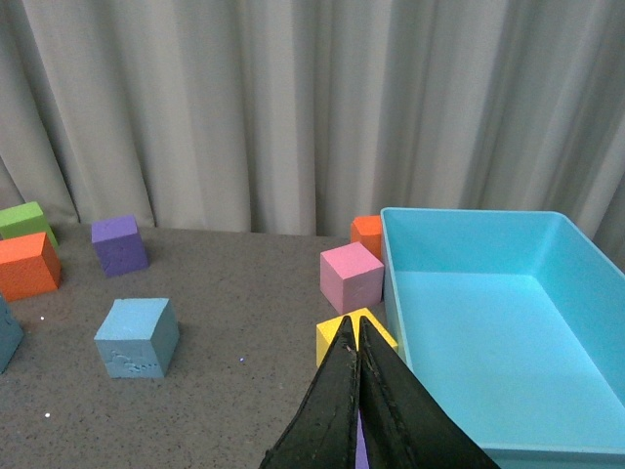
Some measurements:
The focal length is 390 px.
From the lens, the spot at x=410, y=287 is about 537 millimeters away.
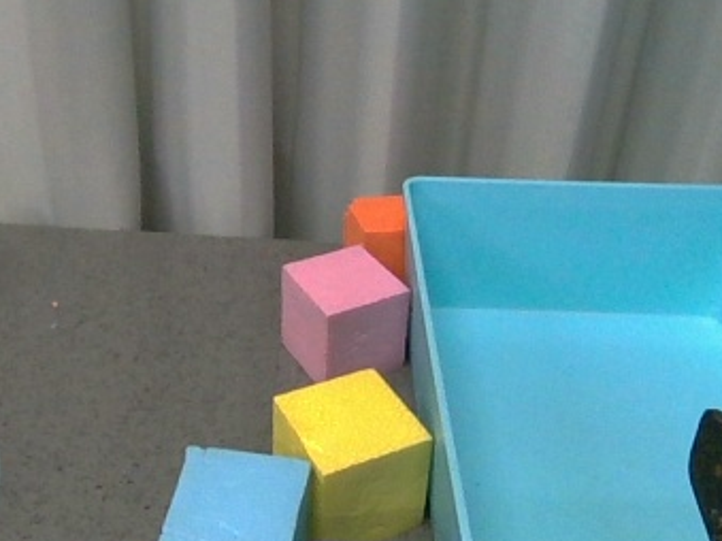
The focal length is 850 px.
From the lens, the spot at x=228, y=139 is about 660 millimeters away.
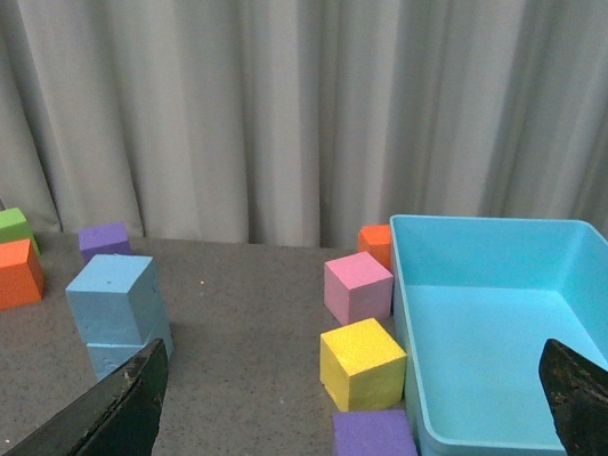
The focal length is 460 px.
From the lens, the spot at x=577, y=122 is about 600 millimeters away.
